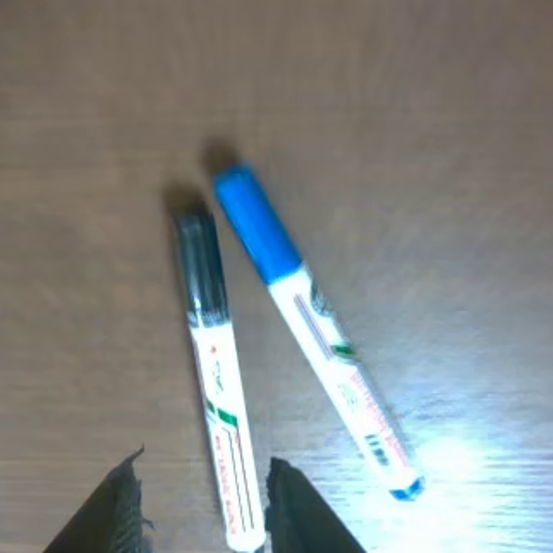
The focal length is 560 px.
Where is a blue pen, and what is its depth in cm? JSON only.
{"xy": [265, 237], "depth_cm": 19.3}
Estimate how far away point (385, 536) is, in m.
0.239
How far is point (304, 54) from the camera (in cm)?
19.2
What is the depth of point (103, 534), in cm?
6.8
